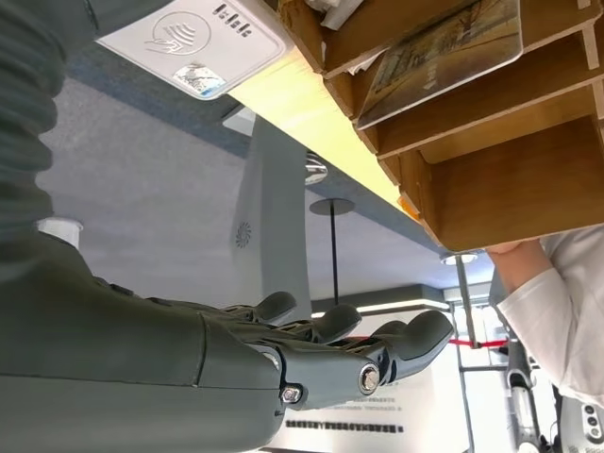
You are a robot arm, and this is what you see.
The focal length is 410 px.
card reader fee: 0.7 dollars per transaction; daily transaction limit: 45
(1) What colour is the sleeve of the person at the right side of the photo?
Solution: The sleeve is white.
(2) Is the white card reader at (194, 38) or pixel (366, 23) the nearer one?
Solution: Pixel (366, 23)
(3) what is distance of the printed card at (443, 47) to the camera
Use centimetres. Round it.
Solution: About 14 cm
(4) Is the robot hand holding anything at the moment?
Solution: No, the robot hand looks empty, with its fingers stretched out and not gripping anything.
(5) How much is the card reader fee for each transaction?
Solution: The card reader fee is 0.7 dollars per transaction.
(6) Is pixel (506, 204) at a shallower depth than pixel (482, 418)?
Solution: Yes
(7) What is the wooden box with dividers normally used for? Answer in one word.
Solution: Storage
